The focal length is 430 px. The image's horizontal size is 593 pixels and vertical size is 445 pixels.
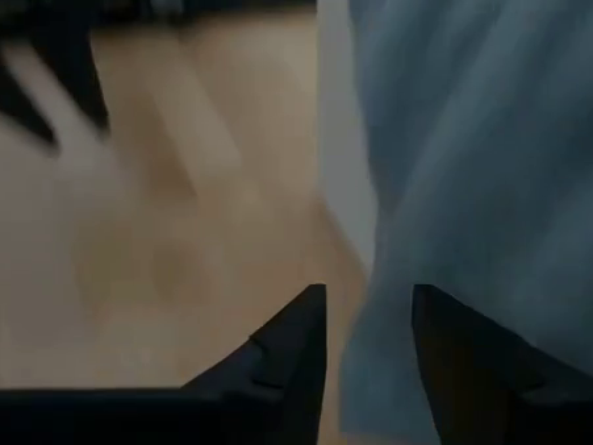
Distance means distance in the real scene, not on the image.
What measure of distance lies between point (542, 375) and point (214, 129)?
0.35 meters

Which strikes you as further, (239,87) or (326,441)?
(239,87)

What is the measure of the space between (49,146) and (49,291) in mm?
87

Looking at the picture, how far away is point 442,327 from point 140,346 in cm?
20.8

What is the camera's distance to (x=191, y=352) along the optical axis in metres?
0.24

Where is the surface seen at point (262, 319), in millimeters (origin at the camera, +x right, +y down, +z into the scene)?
(-20, 59, 260)

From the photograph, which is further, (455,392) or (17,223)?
(17,223)

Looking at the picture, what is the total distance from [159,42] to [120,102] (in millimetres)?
107

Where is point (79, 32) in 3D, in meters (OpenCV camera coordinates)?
(-0.124, -0.109, 0.253)

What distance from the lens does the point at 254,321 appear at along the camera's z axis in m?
0.26

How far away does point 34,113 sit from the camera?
0.23m

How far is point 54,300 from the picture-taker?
0.26 metres

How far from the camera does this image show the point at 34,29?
25.5 cm

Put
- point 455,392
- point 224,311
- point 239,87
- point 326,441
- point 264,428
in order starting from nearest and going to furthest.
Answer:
point 264,428 → point 455,392 → point 326,441 → point 224,311 → point 239,87

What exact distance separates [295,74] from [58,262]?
11.01 inches

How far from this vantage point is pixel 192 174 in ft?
1.10

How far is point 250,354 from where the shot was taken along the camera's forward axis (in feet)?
0.22

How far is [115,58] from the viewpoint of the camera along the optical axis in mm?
431

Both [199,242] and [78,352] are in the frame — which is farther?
[199,242]

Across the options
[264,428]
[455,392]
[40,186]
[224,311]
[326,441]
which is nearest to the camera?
[264,428]

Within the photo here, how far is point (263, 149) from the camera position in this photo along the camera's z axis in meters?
0.36

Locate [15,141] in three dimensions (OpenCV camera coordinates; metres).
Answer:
(-0.218, -0.063, 0.346)

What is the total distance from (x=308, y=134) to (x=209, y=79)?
0.12 meters
